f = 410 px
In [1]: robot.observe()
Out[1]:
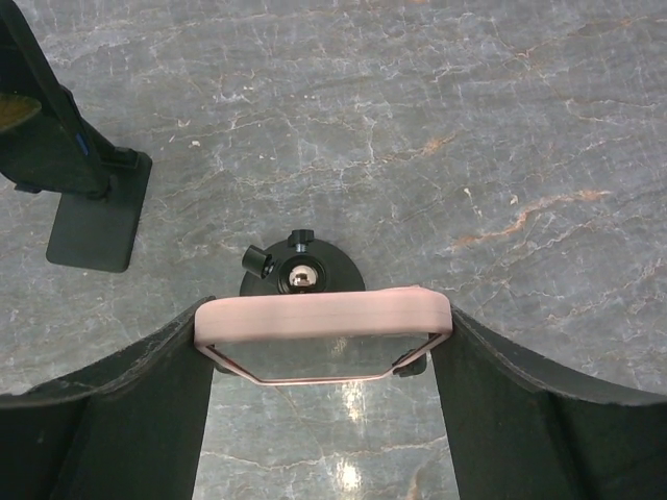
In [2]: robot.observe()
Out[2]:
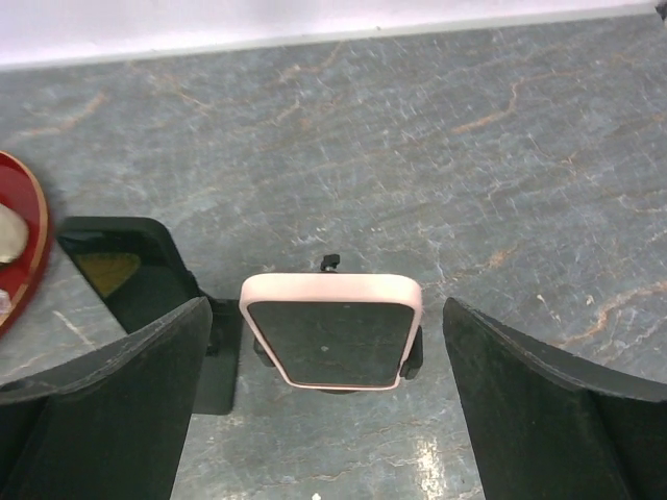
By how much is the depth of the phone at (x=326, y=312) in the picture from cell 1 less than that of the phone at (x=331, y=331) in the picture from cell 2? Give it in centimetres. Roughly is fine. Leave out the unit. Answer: 7
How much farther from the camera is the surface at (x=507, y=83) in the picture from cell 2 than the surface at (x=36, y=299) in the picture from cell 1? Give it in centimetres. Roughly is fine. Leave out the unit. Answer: 16
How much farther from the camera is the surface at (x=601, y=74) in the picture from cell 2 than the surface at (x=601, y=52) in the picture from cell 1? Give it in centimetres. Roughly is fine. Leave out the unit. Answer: 7
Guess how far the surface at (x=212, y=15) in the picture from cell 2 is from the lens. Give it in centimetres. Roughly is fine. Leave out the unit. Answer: 56
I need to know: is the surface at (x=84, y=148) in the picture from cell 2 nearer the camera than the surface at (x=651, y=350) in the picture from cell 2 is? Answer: No.
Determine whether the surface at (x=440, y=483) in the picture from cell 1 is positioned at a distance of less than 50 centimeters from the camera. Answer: Yes.
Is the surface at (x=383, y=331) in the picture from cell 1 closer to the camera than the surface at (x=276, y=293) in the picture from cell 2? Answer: Yes.
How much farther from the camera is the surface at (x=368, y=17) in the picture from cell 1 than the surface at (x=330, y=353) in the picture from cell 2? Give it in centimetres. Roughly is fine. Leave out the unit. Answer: 21
